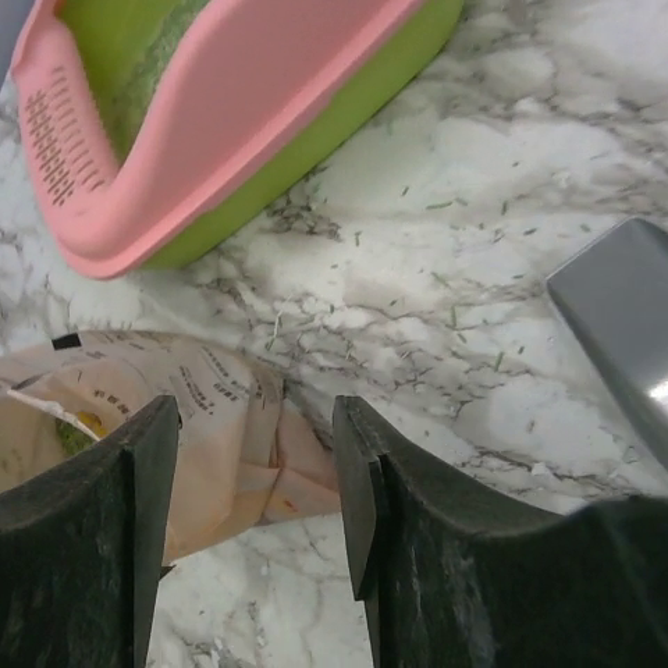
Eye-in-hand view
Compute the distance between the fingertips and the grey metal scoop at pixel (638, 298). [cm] 20.9 cm
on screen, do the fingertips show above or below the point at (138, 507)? above
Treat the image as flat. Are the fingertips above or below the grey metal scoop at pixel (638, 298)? below
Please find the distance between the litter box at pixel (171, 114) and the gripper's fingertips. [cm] 21.0 cm
